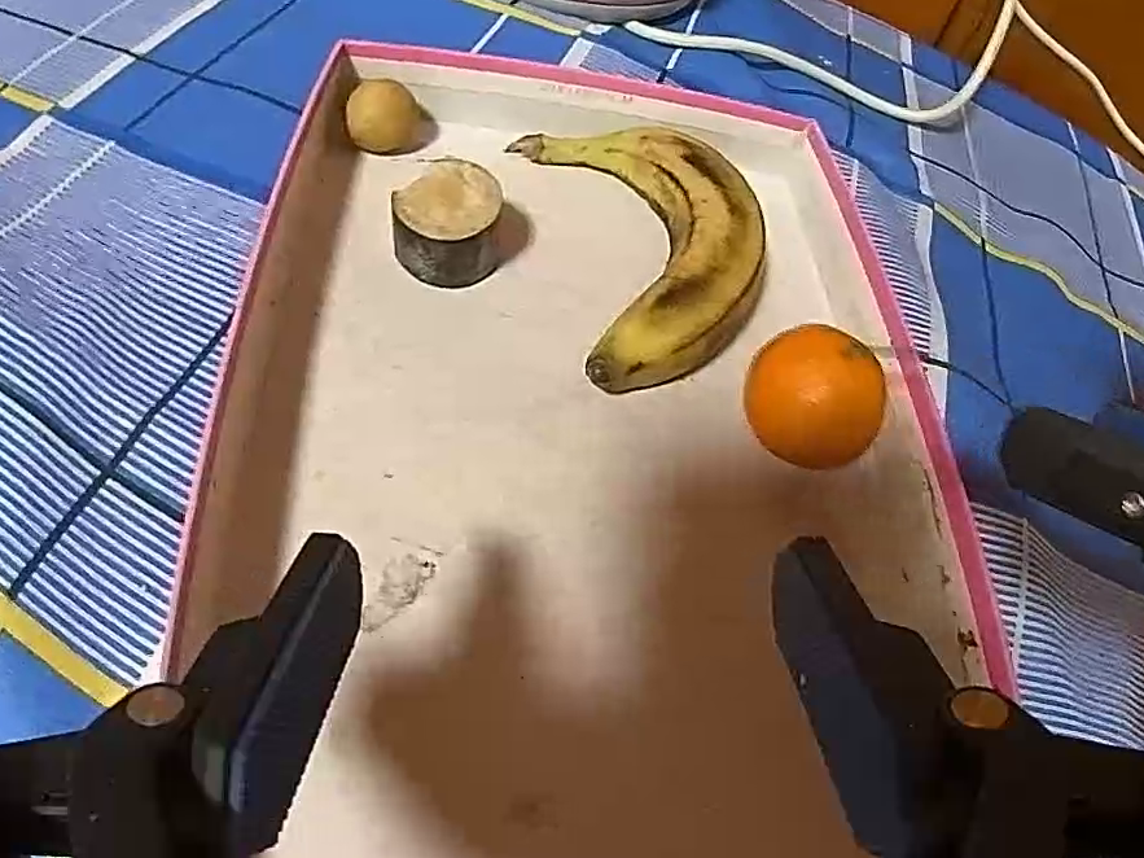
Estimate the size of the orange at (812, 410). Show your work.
Physical size ≈ 4.0 cm
Edges: (804, 468), (826, 324)
Size in pixels = √((826 − 804)² + (468 − 324)²) = 146 px
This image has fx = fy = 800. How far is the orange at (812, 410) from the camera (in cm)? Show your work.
Depth = focal length × physical size / size in pixels = 800 × 4.0 / 146 = 21.9 cm
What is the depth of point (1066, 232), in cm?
36.5
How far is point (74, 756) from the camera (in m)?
0.06
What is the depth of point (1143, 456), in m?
0.12
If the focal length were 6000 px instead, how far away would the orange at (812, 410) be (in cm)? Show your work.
Depth = focal length × physical size / size in pixels = 6000 × 4.0 / 146 = 164.4 cm
